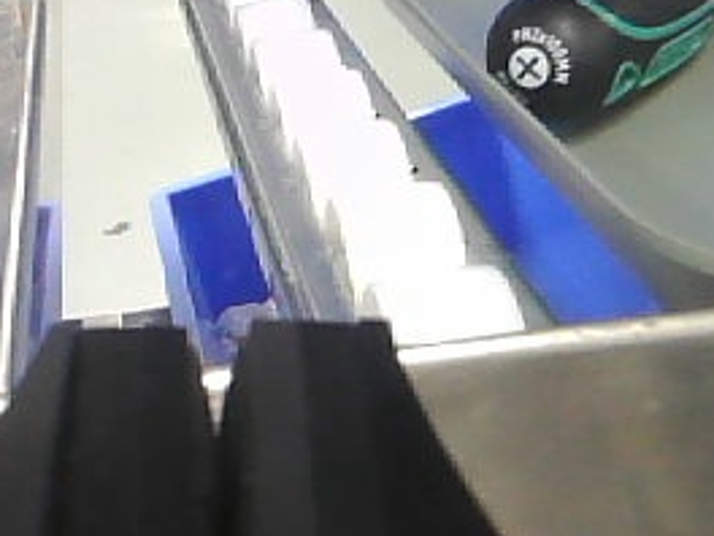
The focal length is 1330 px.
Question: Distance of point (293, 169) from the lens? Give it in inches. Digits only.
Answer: 11.7

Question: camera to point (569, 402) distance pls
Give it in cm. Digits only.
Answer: 13.2

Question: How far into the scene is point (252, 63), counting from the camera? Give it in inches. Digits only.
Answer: 13.8

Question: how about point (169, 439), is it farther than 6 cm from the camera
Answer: Yes

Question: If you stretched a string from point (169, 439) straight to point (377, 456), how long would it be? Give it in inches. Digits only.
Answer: 0.6

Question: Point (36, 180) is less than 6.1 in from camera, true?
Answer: No

